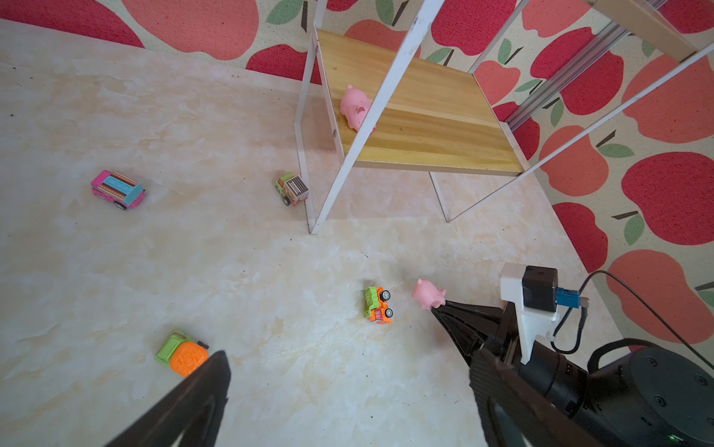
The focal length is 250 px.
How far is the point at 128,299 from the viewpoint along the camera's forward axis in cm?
26.8

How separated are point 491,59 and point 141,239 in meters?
0.77

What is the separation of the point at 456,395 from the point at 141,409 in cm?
37.7

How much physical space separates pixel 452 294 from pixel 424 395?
15.4 cm

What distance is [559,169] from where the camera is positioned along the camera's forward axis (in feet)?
2.34

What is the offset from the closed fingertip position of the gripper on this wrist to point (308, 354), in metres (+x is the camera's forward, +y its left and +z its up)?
(0.216, 0.053, -0.108)

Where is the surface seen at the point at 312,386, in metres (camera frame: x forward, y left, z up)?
(0.298, 0.047, -0.187)

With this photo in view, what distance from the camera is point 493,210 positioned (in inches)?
22.49

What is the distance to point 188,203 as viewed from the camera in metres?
0.33

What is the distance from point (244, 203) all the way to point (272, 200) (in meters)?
0.04

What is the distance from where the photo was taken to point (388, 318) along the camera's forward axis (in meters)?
0.34

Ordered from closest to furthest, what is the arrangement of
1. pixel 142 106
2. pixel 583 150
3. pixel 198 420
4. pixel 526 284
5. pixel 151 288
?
pixel 198 420, pixel 526 284, pixel 151 288, pixel 142 106, pixel 583 150

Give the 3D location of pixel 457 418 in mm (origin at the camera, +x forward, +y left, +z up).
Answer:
(345, -148, -259)

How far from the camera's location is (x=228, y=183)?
364 mm

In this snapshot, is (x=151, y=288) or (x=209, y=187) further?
(x=209, y=187)

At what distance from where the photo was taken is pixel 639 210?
1.879 feet

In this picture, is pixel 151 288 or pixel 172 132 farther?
pixel 172 132

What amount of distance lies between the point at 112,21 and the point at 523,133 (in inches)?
39.61

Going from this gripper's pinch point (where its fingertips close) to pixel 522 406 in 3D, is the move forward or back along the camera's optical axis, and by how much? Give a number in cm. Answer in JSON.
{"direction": "back", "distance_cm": 2.7}

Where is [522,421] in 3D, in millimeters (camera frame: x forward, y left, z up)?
(68, -47, -52)

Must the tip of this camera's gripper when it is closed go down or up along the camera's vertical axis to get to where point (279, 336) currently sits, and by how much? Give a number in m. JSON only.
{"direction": "down", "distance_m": 0.085}

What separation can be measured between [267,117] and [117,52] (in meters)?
0.23

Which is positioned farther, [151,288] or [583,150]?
[583,150]

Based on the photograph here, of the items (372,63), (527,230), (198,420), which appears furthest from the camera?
(527,230)

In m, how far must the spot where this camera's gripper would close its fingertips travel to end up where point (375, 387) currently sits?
0.28

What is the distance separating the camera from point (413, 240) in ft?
1.47

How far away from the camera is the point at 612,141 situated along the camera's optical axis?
610 mm
